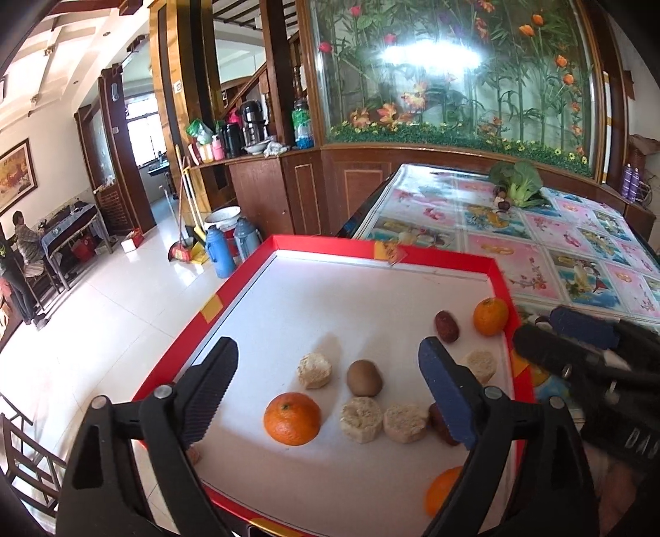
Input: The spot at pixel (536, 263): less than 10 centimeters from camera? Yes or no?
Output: No.
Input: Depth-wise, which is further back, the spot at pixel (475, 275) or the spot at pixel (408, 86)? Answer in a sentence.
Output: The spot at pixel (408, 86) sits farther back.
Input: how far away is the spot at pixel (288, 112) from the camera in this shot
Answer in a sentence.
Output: I'd estimate 127.9 centimeters.
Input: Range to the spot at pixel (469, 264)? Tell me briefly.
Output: Depth: 23.0 centimeters.
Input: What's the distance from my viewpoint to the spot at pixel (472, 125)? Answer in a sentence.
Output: The spot at pixel (472, 125) sits about 101.0 centimeters away.
